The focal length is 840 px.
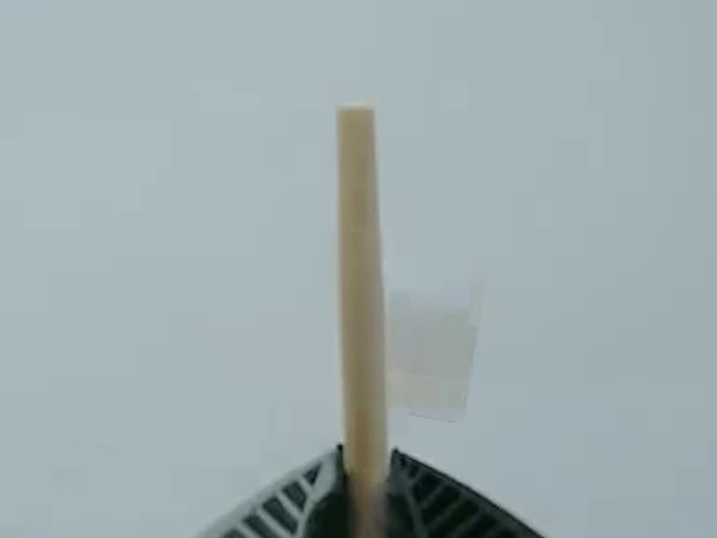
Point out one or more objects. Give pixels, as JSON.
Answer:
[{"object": "wooden chopstick", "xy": [360, 356]}]

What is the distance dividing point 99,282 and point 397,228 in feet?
0.477

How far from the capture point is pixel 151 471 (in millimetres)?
412

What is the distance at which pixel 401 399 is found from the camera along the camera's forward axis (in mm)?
455

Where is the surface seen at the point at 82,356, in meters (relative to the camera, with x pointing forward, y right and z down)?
(0.401, -0.127, 0.041)

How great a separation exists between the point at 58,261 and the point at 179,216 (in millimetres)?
57

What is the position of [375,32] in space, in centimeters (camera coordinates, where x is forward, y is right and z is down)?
(41.8, 0.9, -11.4)

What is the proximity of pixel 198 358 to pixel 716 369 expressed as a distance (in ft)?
0.946

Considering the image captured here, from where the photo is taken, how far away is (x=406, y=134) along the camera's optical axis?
1.401ft

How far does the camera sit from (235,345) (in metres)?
0.416

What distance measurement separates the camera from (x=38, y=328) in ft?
1.306

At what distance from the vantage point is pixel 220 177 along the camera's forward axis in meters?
0.407

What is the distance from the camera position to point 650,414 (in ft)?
1.545

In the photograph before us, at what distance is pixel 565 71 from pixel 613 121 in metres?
0.037

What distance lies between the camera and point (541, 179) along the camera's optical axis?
1.443 ft
